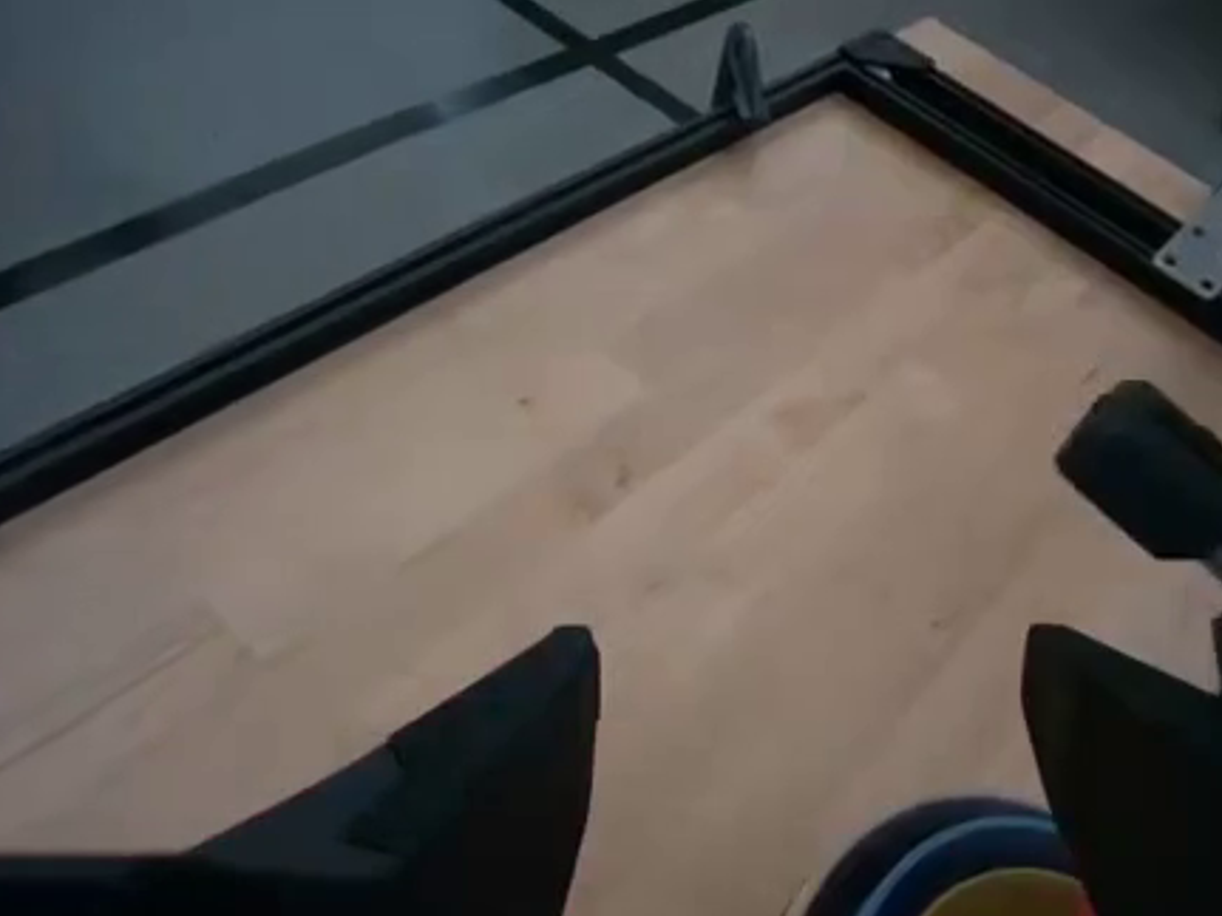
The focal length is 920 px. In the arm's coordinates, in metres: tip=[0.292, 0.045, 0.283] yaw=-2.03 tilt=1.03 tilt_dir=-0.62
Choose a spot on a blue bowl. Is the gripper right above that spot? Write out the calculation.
Blue bowl: pixel (990, 843)
Where the gripper would land: below the picture
Gap right in the picture ≈ 0.120 m
Gap up in the picture ≈ 0.046 m
Picture right, in the arm's axes = (cos(yaw), sin(yaw)) = (cos(-2.03), sin(-2.03)) = (-0.443, -0.896)
Picture up, in the arm's axes = (-sin(yaw), cos(yaw)) = (0.896, -0.443)
Move = gap right × picture right + gap up × picture up = 0.120 × (-0.443, -0.896) + 0.046 × (0.896, -0.443) = (-0.012, -0.128) m
Target = tip + move = (0.292, 0.045) + (-0.012, -0.128) = (0.280, -0.083) m
Length of the move = √((-0.012)² + (-0.128)²) = 0.129 m
Lined up (within 0.02 m)? 0.129 ≥ 0.02, so no
